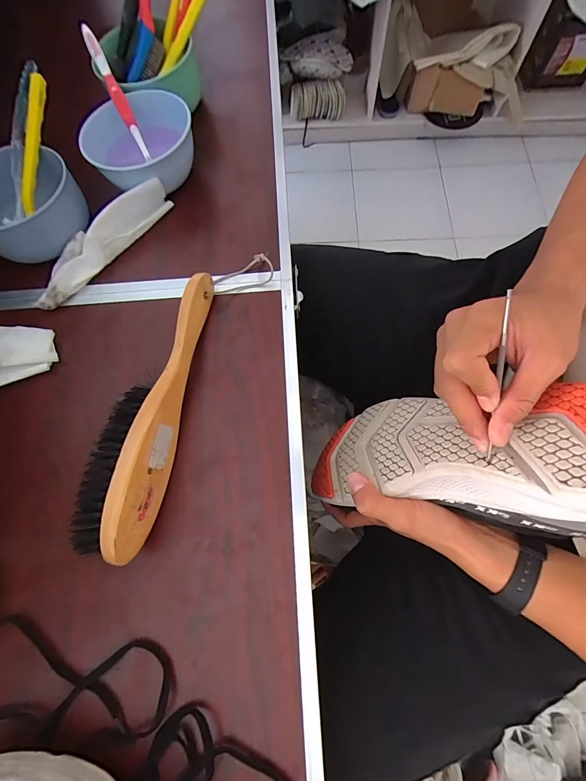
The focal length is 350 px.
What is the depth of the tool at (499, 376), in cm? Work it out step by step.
Edge pixels: (510, 289), (489, 462)
True size across the line of sight ≈ 11.6 cm
Apparent size = √((510 - 489)² + (462 - 289)²) = 174 px
Distance = focal length · true size / apparent size = 350 · 11.6 / 174 = 23.3 cm
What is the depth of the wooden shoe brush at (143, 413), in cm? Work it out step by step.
Edge pixels: (202, 272), (106, 563)
True size across the line of sight ≈ 25.0 cm
Apparent size = √((202 - 106)² + (563 - 272)²) = 306 px
Distance = focal length · true size / apparent size = 350 · 25.0 / 306 = 28.6 cm
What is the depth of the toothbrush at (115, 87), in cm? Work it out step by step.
Edge pixels: (81, 23), (150, 160)
True size across the line of sight ≈ 15.7 cm
Apparent size = √((150 - 81)² + (160 - 23)²) = 153 px
Distance = focal length · true size / apparent size = 350 · 15.7 / 153 = 35.9 cm
